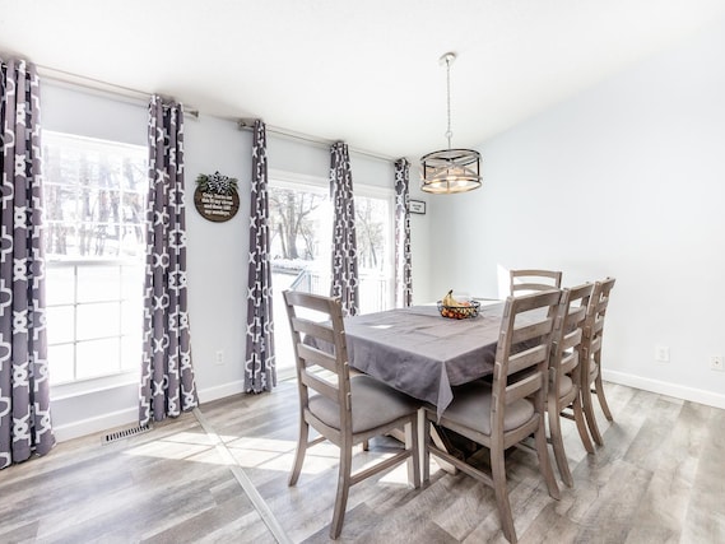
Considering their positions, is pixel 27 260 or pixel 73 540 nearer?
pixel 73 540

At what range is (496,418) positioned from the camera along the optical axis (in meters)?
1.47

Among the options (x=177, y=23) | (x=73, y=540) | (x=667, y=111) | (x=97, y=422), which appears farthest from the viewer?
(x=667, y=111)

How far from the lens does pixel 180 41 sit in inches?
83.8

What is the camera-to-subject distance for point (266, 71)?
2536 mm

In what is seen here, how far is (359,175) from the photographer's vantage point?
13.3 ft

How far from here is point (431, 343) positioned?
173 cm

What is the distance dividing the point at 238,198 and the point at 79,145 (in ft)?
3.78

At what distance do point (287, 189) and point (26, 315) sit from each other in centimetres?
226

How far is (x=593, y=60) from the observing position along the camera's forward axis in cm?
302

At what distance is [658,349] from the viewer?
3.07 m

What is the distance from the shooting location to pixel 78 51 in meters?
2.05

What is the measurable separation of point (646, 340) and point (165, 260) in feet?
13.9

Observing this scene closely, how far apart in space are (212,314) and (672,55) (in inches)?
180

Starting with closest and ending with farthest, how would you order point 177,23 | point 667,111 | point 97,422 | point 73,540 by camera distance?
point 73,540, point 177,23, point 97,422, point 667,111

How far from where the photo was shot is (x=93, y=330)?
247 centimetres

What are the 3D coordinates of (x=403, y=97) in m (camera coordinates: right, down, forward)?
(0.38, -1.64, 3.16)

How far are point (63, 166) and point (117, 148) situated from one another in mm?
371

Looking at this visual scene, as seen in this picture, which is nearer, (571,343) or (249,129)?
(571,343)

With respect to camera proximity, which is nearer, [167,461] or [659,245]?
[167,461]

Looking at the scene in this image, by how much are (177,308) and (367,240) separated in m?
2.35

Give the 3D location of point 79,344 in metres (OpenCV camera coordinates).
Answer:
(-2.09, 0.53, 2.41)

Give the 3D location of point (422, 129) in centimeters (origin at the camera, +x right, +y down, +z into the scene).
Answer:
(66, -160, 377)
